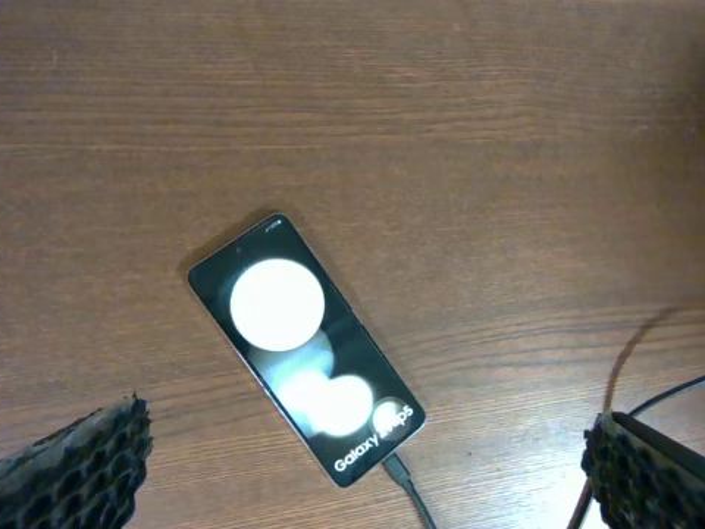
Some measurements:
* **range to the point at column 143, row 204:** 29.3 centimeters
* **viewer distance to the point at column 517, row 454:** 31.9 centimeters
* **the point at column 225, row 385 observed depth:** 29.2 centimeters
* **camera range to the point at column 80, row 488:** 7.7 centimeters
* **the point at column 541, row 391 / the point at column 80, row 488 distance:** 30.8 centimeters
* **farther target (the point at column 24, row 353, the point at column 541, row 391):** The point at column 541, row 391
